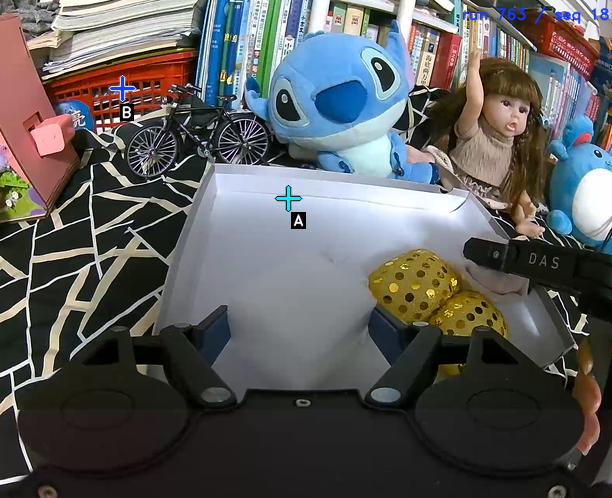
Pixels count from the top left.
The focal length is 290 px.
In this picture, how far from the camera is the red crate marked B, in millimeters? 267
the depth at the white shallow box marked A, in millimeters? 289
